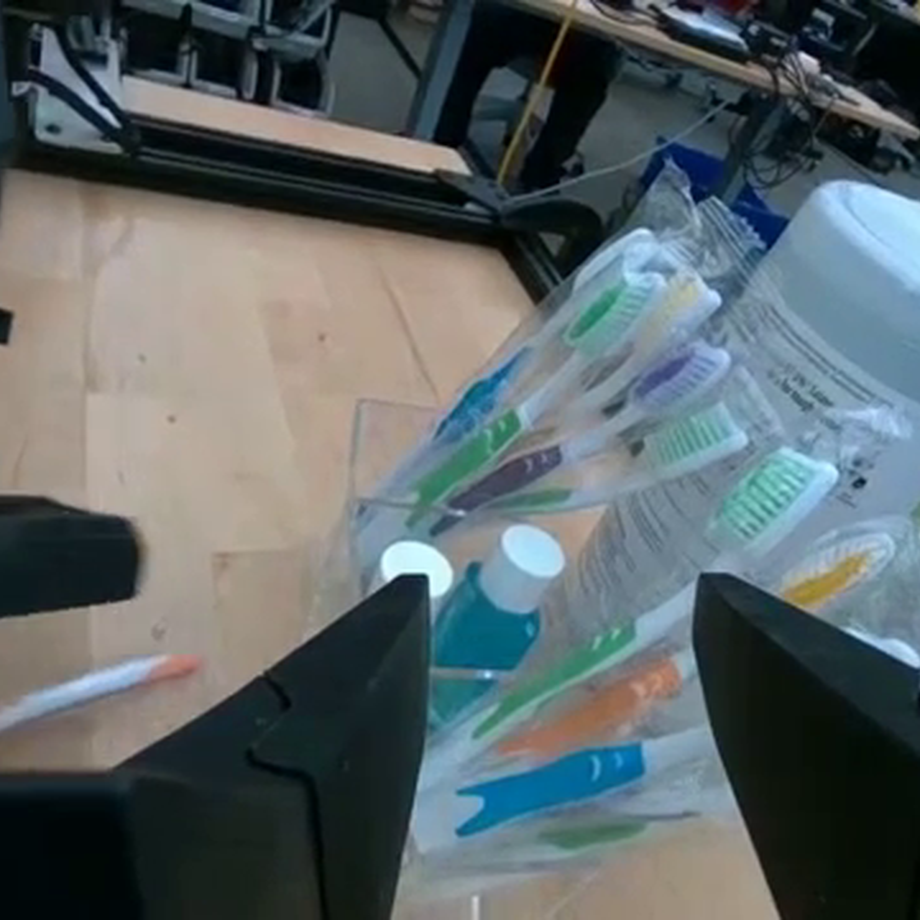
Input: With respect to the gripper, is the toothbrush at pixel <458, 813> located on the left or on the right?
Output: Left.
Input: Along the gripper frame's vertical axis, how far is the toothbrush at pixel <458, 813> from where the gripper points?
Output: 3.8 in down.
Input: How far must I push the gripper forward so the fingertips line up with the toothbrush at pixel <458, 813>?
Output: Approx. 2.5 in.
